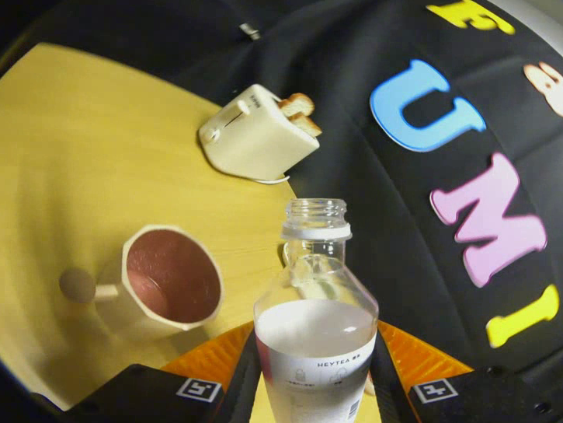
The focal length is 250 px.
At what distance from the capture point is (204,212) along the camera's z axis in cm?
39.8

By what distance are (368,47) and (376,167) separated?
53.8 cm

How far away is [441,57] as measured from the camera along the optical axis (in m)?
0.586

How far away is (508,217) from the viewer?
51.5 cm

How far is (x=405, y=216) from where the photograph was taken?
65.9cm

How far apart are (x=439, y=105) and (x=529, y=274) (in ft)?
2.203

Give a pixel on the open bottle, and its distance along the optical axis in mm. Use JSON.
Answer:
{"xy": [315, 334], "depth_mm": 95}

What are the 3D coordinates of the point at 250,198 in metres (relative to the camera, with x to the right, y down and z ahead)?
(-0.066, -0.031, 0.536)

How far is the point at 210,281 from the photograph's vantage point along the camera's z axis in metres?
0.176

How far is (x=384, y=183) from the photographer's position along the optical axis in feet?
2.261

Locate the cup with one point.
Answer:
[172,280]

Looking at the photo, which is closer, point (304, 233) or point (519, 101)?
point (304, 233)

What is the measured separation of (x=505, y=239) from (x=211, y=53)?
134.4 cm

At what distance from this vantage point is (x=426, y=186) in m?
0.633

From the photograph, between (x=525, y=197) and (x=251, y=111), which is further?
(x=525, y=197)

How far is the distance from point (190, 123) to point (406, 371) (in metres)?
0.649

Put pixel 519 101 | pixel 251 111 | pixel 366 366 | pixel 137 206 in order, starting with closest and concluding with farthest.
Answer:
pixel 366 366 < pixel 137 206 < pixel 251 111 < pixel 519 101

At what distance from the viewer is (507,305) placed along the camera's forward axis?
19.46 inches

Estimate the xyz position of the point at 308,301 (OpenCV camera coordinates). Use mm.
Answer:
(11, 44, 103)
